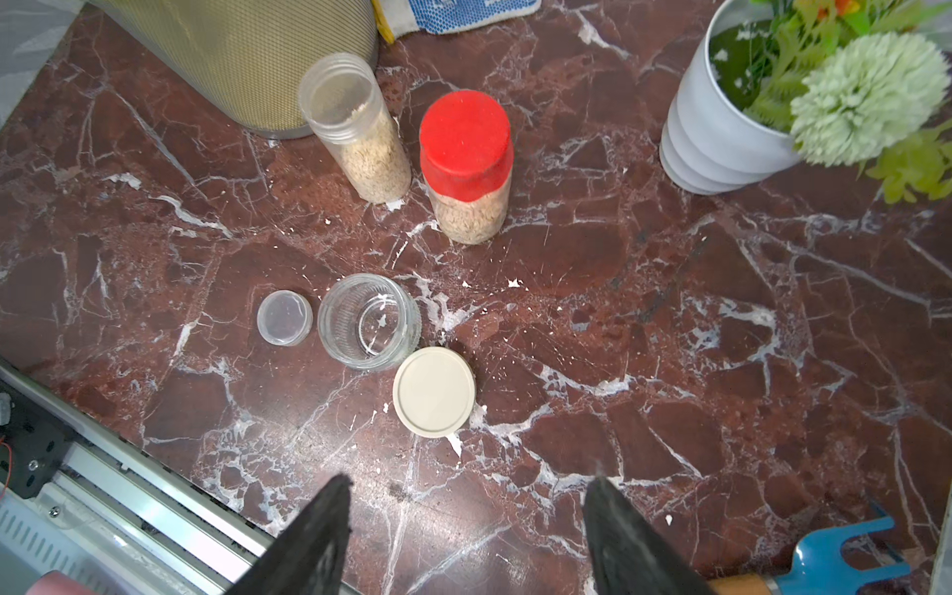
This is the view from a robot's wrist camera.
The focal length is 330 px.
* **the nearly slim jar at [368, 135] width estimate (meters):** 0.058
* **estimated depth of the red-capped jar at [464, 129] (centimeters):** 23.7
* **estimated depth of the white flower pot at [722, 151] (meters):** 0.270
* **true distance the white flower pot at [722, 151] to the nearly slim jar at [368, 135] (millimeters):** 288
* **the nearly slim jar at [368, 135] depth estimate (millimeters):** 276
